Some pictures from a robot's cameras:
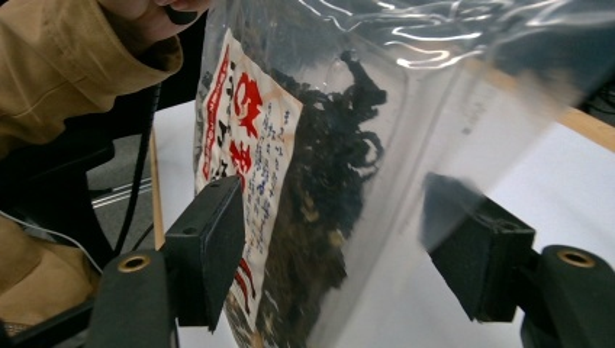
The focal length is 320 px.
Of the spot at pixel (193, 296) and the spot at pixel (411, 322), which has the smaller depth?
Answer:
Going with the spot at pixel (193, 296).
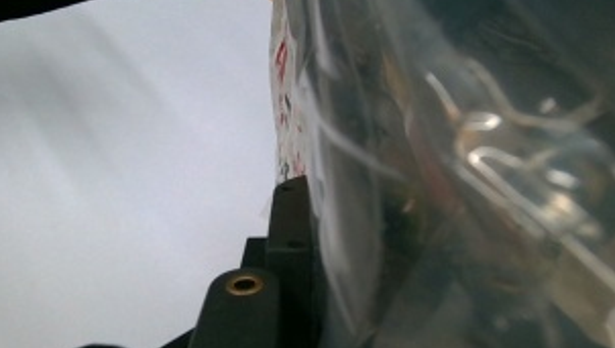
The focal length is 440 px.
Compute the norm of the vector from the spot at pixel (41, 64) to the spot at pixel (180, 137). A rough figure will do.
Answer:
About 0.21 m, straight-line.
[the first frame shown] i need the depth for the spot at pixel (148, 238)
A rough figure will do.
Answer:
Roughly 1.23 m from the viewpoint.
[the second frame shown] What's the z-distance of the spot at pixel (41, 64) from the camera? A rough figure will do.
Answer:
The spot at pixel (41, 64) sits about 0.52 m away.
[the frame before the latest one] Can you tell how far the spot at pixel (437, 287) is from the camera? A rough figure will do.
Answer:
Roughly 0.27 m from the viewpoint.
